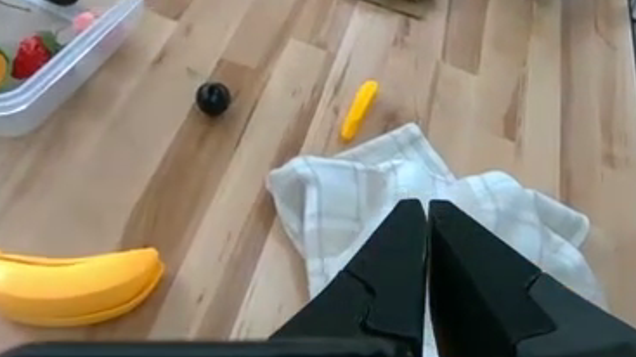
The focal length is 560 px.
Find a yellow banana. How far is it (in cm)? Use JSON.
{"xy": [45, 292], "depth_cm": 29.6}
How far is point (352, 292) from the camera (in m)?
0.068
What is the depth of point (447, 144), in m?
0.479
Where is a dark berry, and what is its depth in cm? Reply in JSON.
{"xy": [212, 97], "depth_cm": 41.1}
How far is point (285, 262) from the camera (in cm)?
37.7
